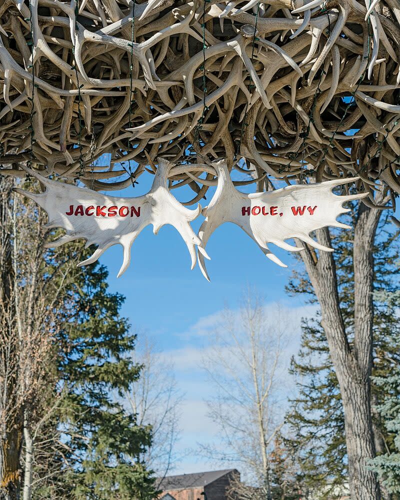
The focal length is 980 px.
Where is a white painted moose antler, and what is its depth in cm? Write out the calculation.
Position in the image: (113, 215)
Edge pixels: (14, 190), (194, 218)
Span in the image = sqrt((194 - 14)^2 + (218 - 190)^2) = 182 px
True span ≈ 82.6 cm
Depth = focal length * true span / span in the image = 980 * 82.6 / 182 = 444.8 cm
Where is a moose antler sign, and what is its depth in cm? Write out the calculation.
Position in the image: (167, 208)
Edge pixels: (17, 191), (367, 193)
Span in the image = sqrt((367 - 17)^2 + (193 - 191)^2) = 350 px
True span ≈ 158.8 cm
Depth = focal length * true span / span in the image = 980 * 158.8 / 350 = 444.6 cm
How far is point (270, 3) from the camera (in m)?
4.176
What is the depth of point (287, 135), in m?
4.937
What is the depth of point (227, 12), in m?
4.100
